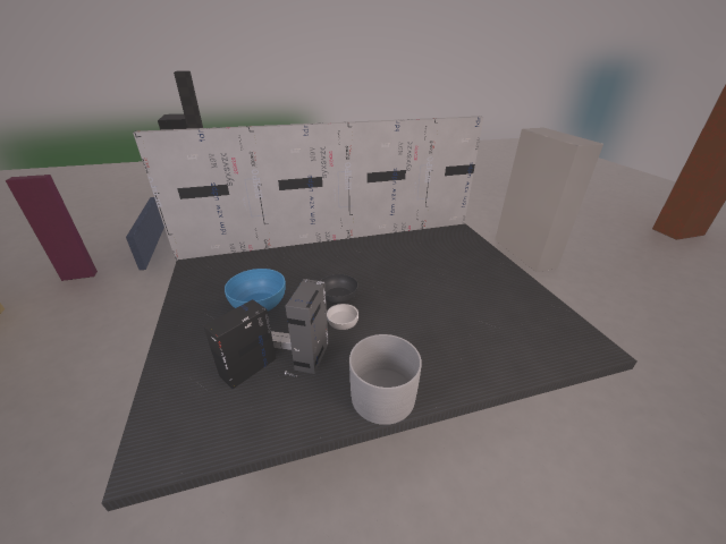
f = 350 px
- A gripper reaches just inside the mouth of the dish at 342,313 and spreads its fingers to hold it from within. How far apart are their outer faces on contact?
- 0.074 meters.
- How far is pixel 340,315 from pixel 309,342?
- 0.217 meters.
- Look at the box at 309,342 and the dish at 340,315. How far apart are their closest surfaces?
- 0.049 meters.
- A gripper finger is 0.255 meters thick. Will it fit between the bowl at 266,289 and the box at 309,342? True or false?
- False.
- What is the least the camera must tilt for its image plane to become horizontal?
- 57°.
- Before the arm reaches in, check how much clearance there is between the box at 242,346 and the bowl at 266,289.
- 0.099 meters.
